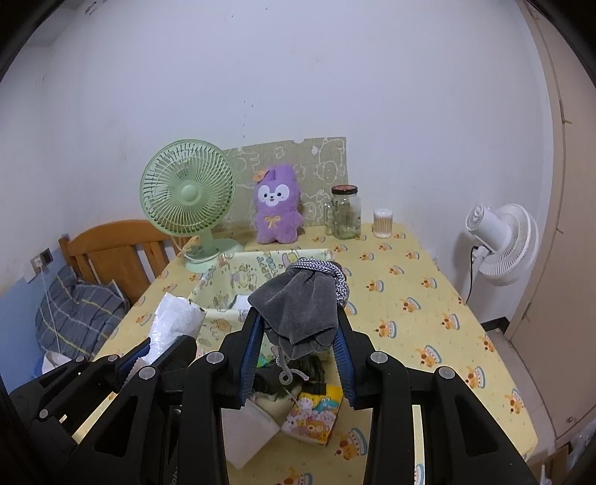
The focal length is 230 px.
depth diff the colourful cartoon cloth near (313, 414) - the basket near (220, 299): -16.3 cm
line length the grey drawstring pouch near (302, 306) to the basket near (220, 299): 28.8 cm
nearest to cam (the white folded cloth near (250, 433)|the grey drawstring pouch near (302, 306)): the grey drawstring pouch
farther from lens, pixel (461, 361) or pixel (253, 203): pixel (253, 203)
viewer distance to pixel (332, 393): 22.2 cm
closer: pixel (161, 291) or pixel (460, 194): pixel (161, 291)
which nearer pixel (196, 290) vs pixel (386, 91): pixel (196, 290)
